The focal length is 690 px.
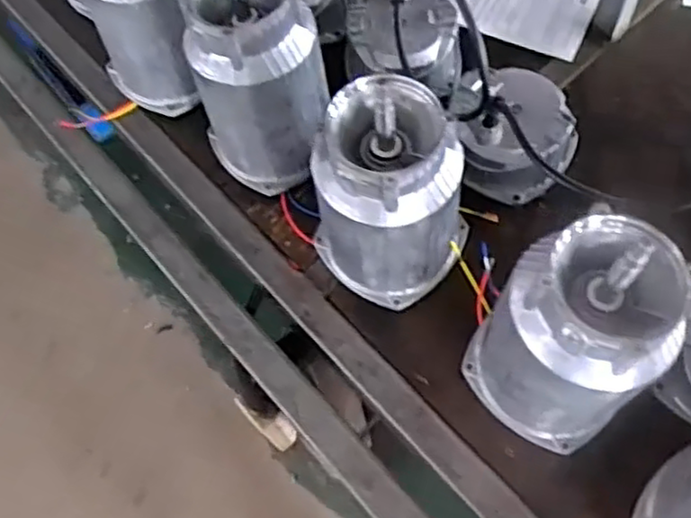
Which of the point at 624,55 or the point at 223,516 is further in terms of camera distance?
the point at 223,516

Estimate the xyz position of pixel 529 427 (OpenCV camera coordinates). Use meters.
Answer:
(0.159, 0.144, 0.606)

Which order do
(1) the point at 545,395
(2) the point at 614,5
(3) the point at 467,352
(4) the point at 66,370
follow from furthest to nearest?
(4) the point at 66,370 → (2) the point at 614,5 → (3) the point at 467,352 → (1) the point at 545,395

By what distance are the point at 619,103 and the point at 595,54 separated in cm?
7.4

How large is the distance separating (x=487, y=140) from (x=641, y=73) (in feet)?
0.813

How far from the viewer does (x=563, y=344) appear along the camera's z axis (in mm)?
458

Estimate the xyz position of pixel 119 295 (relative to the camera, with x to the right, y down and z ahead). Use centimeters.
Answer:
(-54.5, 8.5, 169.2)

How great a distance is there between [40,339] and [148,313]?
0.278 m

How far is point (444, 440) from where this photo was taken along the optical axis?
0.634 m

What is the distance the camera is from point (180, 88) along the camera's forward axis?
2.523 ft

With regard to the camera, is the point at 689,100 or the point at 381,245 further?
the point at 689,100

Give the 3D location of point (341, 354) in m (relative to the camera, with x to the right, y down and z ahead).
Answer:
(-0.003, 0.090, 0.670)

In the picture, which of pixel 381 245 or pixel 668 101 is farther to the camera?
pixel 668 101

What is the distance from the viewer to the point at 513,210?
0.707m

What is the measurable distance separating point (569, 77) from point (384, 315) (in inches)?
13.95

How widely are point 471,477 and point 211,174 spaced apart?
40.8 cm

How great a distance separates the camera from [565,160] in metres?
0.722

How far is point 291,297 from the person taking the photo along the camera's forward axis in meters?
0.690

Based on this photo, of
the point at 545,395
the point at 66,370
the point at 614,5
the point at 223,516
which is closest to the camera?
the point at 545,395

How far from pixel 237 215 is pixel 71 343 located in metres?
1.132

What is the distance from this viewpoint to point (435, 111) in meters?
0.515

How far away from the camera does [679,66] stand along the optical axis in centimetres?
77.0

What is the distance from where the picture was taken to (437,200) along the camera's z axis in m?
0.528
